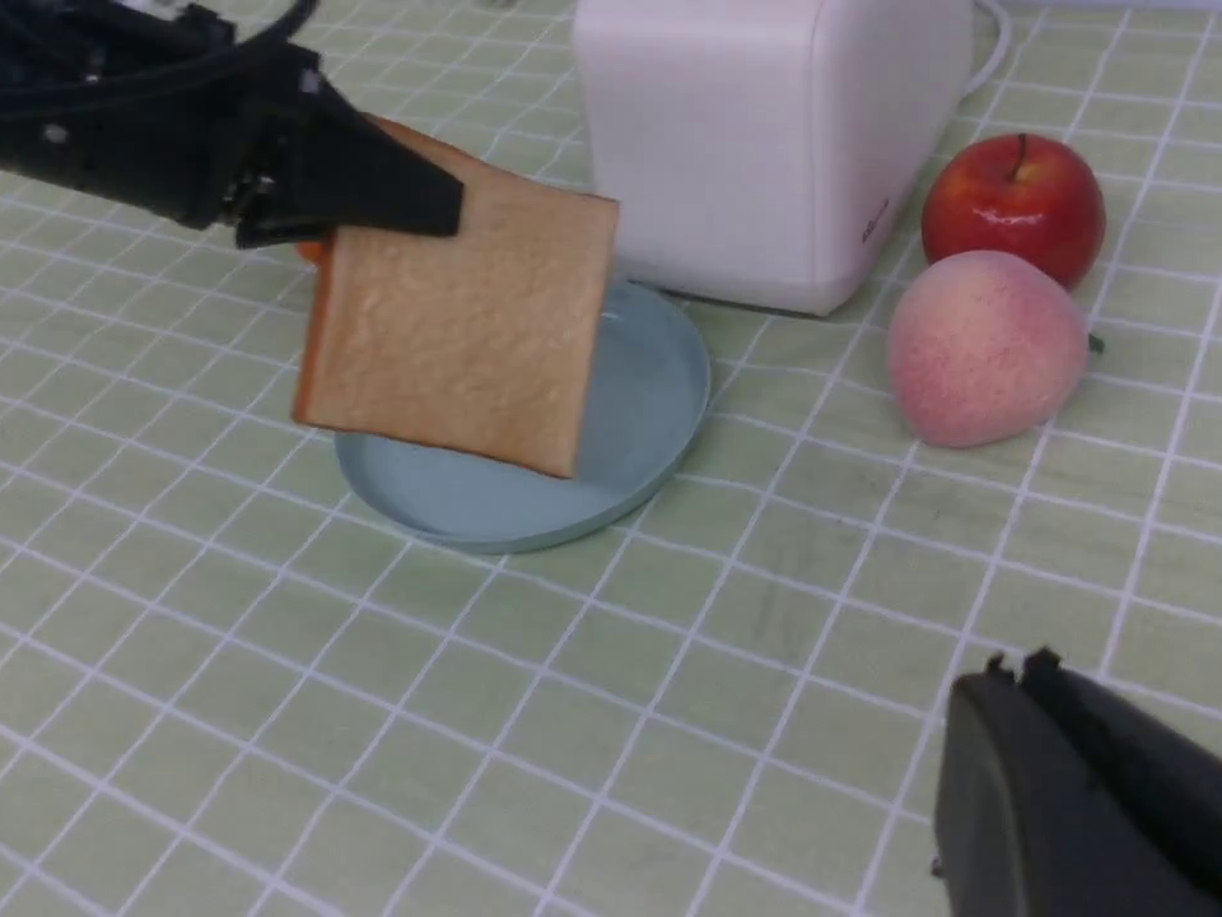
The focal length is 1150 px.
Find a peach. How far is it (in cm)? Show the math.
Position in the image: (992, 345)
Opposite edges: (941, 260), (1026, 430)
Apparent size = √((1026 − 941)² + (430 − 260)²) = 190 px
Real size ≈ 7.9 cm
Distance = focal length × real size / apparent size = 1150 × 7.9 / 190 = 47.8 cm
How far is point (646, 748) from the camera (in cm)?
44.5
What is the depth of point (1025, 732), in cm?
9.6
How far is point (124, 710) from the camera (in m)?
0.521
